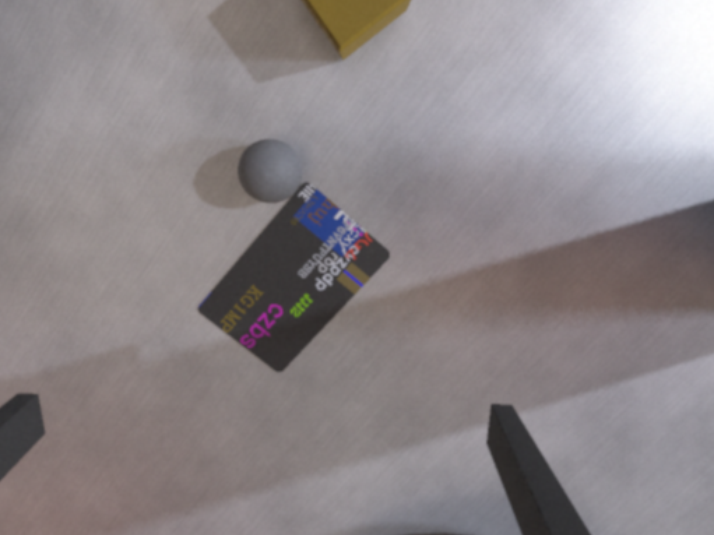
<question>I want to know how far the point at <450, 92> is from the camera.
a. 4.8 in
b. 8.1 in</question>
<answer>b</answer>
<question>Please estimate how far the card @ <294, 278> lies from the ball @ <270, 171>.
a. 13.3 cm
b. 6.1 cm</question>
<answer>b</answer>
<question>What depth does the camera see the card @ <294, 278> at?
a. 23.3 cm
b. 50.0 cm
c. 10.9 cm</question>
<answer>a</answer>
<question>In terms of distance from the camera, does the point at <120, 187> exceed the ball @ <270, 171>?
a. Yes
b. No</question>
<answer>a</answer>
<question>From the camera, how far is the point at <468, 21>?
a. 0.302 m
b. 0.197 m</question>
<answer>b</answer>
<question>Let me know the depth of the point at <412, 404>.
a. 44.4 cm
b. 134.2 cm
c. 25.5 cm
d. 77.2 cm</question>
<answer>c</answer>
